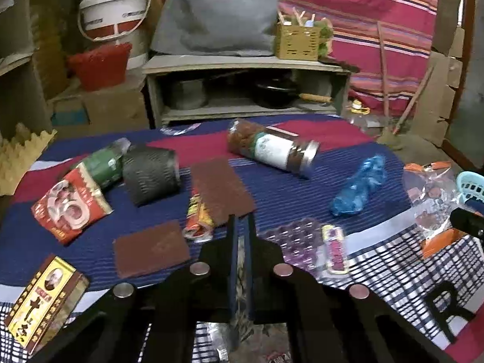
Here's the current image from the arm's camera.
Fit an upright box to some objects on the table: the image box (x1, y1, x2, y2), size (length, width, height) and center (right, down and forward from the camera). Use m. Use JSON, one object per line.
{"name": "brown rectangular board", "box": [113, 221, 189, 278], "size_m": [0.084, 0.048, 0.020], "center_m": [-0.102, 0.080, 0.251]}
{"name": "brown rectangular board", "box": [191, 157, 256, 226], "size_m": [0.076, 0.055, 0.047], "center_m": [-0.027, 0.017, 0.305]}

